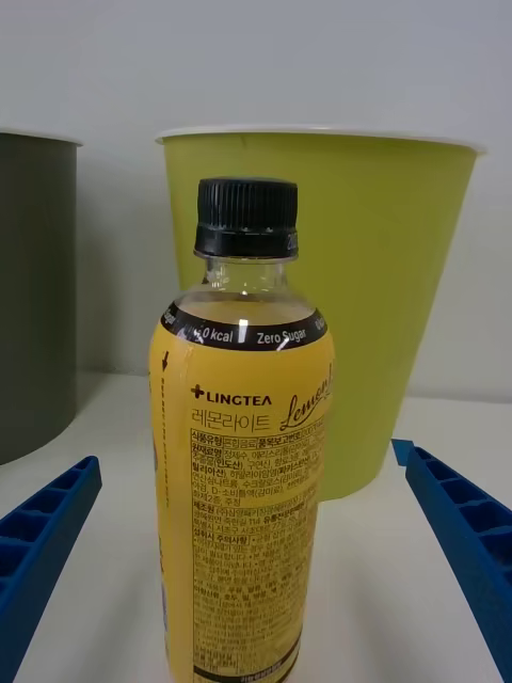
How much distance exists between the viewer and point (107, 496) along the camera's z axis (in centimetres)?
28.5

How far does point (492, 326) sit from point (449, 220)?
9.00 inches

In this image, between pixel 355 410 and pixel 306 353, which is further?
pixel 355 410

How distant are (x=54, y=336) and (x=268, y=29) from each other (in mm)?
293

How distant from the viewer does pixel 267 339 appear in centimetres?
11.4

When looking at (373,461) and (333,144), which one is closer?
(333,144)

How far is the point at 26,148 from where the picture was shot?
0.248 meters

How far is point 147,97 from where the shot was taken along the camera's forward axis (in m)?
0.350

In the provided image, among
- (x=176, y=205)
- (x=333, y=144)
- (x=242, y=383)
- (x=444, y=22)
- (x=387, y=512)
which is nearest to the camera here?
(x=242, y=383)

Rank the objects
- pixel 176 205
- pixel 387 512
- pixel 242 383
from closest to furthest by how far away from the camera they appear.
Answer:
1. pixel 242 383
2. pixel 176 205
3. pixel 387 512

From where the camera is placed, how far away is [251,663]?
159 millimetres

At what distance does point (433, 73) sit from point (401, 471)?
0.318m

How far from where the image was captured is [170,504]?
0.137 meters

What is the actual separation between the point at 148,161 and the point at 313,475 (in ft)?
1.086

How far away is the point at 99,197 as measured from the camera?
1.271ft

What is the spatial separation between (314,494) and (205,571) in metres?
0.045

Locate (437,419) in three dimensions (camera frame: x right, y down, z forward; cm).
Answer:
(17.6, 7.4, 40.0)

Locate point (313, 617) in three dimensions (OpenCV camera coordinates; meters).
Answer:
(0.030, 0.141, 0.213)

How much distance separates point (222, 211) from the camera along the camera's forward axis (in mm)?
112

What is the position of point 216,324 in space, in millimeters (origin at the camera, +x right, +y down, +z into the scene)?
(-11, -5, 115)

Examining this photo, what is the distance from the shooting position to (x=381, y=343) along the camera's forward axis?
0.802 feet

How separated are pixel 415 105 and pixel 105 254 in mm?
308

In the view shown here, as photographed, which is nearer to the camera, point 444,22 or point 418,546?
point 418,546
